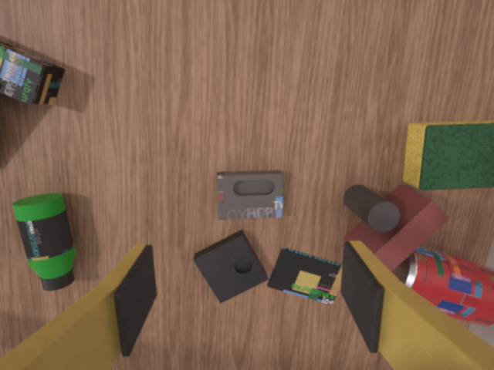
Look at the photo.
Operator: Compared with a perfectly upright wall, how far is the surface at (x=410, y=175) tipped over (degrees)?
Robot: 0
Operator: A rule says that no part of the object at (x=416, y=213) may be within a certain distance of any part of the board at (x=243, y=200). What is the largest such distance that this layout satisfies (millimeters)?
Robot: 81
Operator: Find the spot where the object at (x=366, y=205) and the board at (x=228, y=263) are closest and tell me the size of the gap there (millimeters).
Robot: 115
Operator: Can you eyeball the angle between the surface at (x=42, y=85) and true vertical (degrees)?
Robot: 0
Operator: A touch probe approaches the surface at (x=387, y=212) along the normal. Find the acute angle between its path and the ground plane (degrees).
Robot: 90
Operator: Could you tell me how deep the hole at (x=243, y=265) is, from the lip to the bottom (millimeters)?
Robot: 6
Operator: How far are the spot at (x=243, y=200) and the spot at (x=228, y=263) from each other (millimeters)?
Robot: 73
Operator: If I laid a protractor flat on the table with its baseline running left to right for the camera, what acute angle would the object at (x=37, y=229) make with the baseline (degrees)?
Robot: 85
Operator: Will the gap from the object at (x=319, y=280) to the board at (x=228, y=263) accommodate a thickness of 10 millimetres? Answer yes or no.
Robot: No.
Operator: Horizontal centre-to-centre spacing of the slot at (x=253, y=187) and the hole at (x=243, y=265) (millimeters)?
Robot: 89
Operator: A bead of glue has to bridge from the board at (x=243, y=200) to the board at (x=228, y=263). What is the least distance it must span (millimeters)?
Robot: 19
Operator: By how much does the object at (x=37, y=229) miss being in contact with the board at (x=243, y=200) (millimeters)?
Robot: 152
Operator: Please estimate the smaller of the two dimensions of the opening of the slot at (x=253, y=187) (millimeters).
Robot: 16
